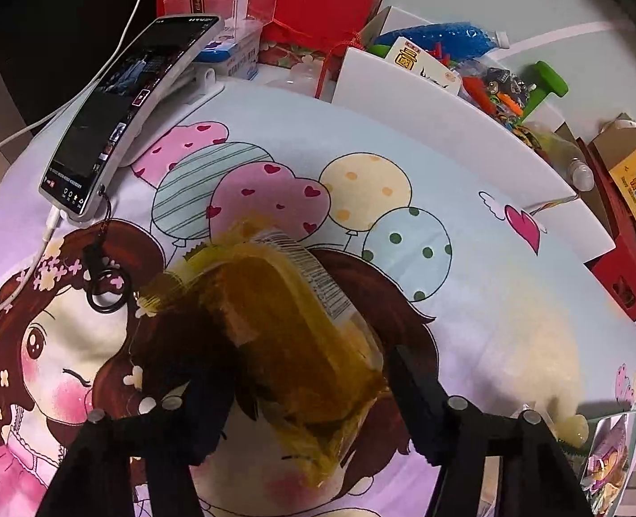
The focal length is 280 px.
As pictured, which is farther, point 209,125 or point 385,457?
point 209,125

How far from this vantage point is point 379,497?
98mm

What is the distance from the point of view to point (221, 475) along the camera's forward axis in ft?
0.295

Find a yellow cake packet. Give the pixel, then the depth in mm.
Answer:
[286,330], 95 mm

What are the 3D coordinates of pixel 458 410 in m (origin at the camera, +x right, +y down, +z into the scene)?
(0.043, 0.045, 0.066)

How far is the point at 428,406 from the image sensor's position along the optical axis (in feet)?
0.231

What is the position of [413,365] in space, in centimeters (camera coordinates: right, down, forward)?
(3.5, 3.9, 9.0)

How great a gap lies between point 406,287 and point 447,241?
0.048 m

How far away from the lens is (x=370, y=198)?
164mm

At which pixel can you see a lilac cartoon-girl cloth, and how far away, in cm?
[470,294], 15.5 cm

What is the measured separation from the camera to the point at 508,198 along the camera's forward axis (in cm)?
20.7

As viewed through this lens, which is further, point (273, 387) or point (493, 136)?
point (493, 136)

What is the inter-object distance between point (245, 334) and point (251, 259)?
0.029m

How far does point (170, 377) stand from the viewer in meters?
0.103

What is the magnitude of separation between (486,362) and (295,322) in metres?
0.131

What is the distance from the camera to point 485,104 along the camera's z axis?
28.6 centimetres

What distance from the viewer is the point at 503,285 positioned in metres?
0.165

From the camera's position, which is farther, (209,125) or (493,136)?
(493,136)

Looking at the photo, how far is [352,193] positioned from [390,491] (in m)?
0.172
